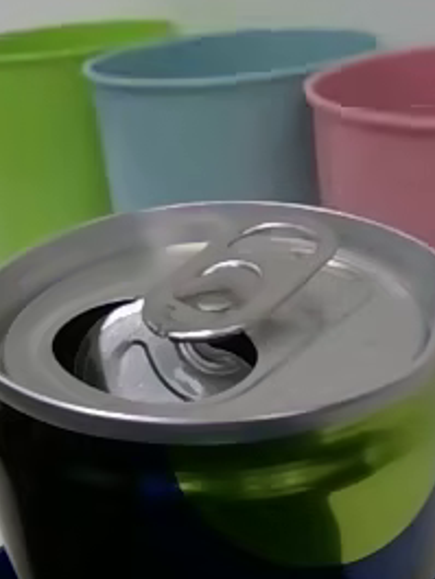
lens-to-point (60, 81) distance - 52 cm.
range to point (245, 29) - 54 cm.
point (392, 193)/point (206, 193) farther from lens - Point (206, 193).
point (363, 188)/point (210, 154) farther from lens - Point (210, 154).
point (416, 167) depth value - 30 cm.
